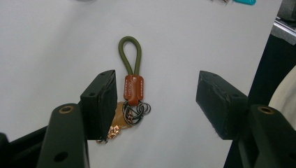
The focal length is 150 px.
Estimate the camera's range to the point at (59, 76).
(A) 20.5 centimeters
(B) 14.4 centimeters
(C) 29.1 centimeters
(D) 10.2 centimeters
A
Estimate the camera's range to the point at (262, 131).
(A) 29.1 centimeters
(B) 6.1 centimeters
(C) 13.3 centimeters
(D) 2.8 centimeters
B
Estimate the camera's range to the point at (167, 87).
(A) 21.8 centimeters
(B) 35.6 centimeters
A
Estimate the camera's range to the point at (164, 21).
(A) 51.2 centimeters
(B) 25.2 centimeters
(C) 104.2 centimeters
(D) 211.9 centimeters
B
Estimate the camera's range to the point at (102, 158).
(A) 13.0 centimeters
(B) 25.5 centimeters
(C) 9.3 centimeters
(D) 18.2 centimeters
D
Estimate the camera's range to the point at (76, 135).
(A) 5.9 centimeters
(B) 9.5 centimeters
A
